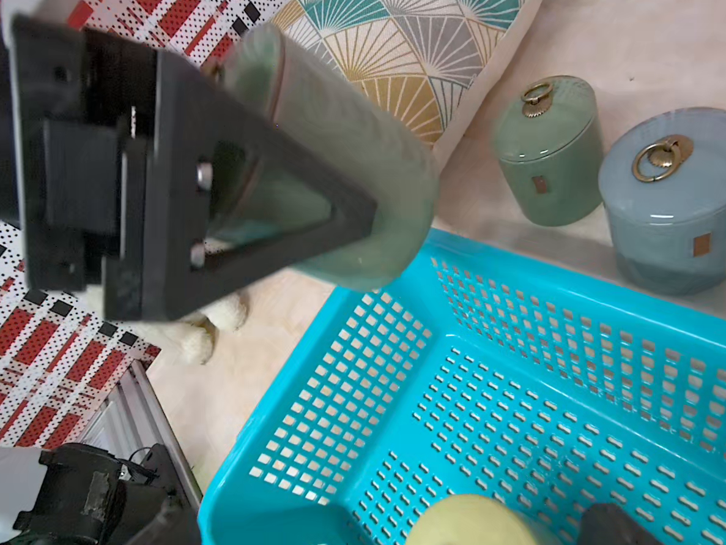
(1) If a card slides sideways across the lens and the green canister @ <546, 141> is still visible after the tea canister @ <681, 167> is hidden, which side did the card come from, left or right?
Solution: right
(2) In an unaltered print of this photo, which half, right or left, should you tell a friend to check for the green canister @ <546, 141>?
Solution: right
(3) In the camera's view, which direction should the gripper travel to reach the tea canister @ <681, 167>, left or right?
Solution: right
